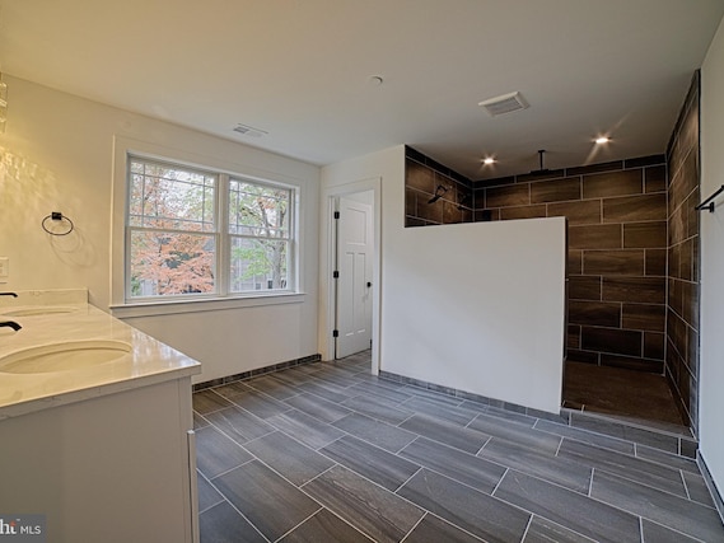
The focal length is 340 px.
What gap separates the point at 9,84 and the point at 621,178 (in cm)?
552

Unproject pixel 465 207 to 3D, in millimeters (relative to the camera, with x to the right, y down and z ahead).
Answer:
(1440, -885, 4775)

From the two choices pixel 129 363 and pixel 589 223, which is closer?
pixel 129 363

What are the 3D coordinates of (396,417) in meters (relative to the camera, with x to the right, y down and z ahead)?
(0.27, 1.16, 2.72)

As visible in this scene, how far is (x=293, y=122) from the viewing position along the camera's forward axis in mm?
3016

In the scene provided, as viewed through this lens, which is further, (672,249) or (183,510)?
(672,249)

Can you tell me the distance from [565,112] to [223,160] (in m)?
3.08

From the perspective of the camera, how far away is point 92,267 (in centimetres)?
268

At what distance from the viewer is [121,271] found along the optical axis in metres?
2.82

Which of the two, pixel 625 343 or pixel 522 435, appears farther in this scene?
pixel 625 343

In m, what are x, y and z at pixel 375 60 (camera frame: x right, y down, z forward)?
(0.09, -1.29, 2.10)

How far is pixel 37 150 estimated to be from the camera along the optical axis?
7.97 ft

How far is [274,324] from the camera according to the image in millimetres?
3893

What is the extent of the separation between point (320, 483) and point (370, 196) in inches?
149

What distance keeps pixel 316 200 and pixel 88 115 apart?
226 centimetres

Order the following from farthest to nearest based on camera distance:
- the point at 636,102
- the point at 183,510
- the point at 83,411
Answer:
1. the point at 636,102
2. the point at 183,510
3. the point at 83,411

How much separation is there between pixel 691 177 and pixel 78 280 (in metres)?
4.51

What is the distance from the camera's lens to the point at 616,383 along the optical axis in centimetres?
329

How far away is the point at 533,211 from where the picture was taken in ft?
14.6

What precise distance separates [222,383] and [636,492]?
3277 millimetres

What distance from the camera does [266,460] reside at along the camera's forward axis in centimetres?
210

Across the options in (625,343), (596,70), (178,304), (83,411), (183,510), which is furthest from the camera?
(625,343)

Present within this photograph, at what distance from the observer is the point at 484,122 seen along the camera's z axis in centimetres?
297
